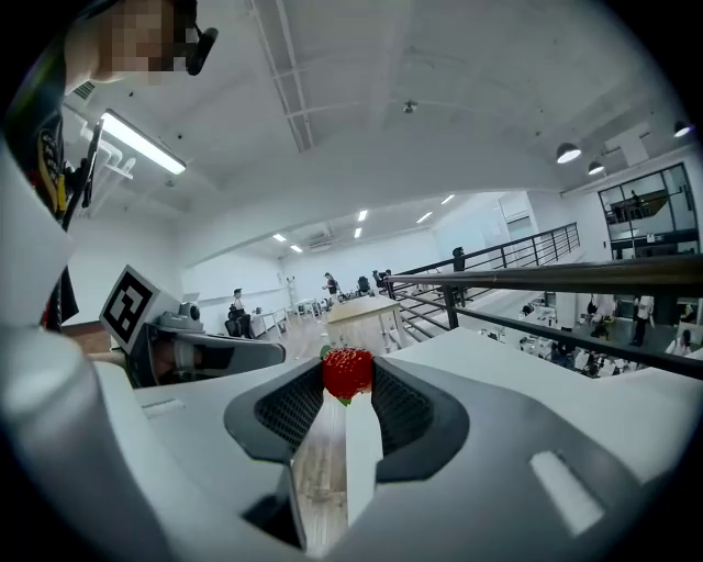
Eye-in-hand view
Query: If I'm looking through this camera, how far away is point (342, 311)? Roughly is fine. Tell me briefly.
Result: 2.1 metres or so.
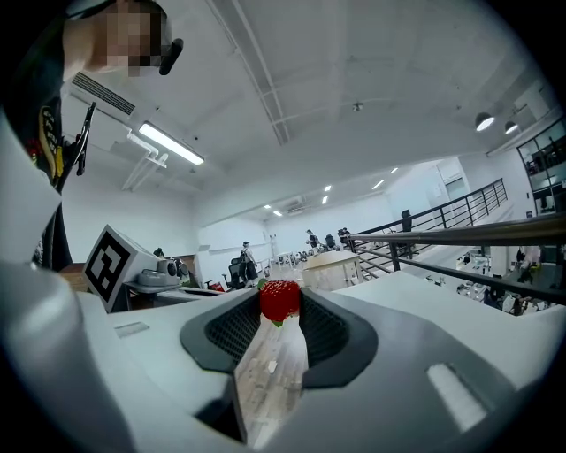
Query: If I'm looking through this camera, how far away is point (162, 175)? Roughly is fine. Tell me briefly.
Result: 2.4 metres or so.
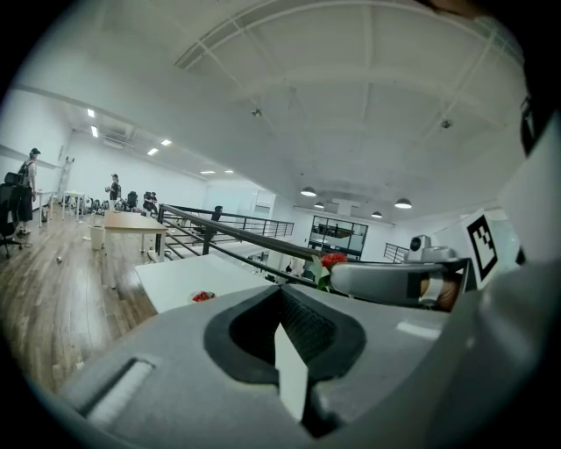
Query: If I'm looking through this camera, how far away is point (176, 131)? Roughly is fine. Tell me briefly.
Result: 1.8 metres or so.
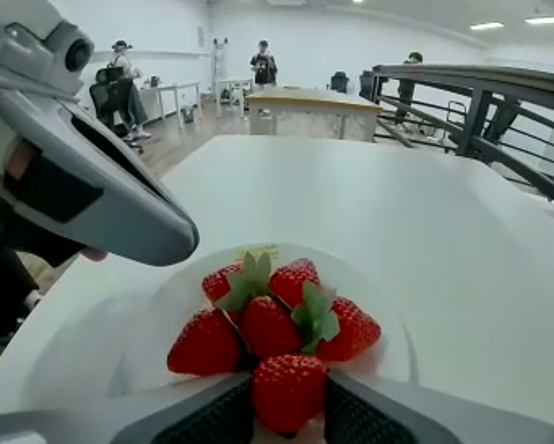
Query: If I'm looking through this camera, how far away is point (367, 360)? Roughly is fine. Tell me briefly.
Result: 0.1 metres or so.
